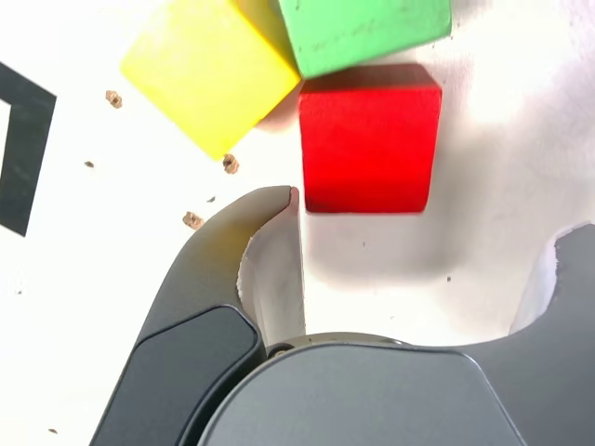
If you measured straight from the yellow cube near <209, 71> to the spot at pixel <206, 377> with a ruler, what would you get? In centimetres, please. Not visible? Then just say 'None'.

I get 8.2 centimetres.

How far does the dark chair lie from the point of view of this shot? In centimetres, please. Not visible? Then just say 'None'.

None

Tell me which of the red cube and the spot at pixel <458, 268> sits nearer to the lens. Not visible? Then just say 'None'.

The red cube.

